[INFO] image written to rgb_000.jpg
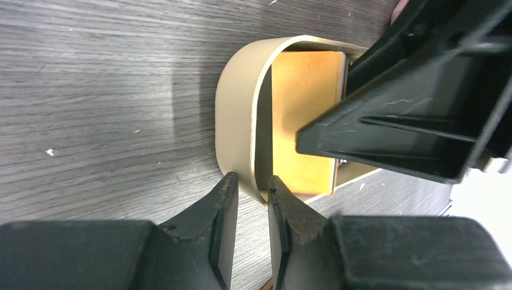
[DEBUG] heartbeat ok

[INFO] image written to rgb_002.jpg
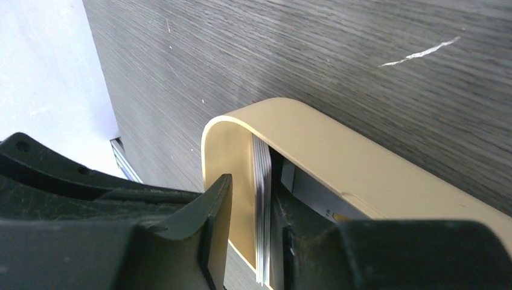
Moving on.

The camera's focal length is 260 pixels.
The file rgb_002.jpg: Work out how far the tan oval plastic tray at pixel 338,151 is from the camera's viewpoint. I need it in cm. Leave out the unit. 10.0
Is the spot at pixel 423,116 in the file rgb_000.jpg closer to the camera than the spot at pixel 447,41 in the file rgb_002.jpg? no
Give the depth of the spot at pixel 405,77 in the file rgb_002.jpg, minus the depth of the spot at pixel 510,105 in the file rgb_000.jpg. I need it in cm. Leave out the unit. -2.2
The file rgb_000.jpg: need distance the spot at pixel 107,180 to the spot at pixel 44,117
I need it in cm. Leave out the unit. 3.9
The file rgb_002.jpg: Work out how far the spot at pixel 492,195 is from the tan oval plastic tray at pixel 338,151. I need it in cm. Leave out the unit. 5.4
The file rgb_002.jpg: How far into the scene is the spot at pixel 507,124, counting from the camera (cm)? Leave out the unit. 8.0
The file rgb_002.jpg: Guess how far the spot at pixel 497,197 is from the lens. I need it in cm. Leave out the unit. 8.9
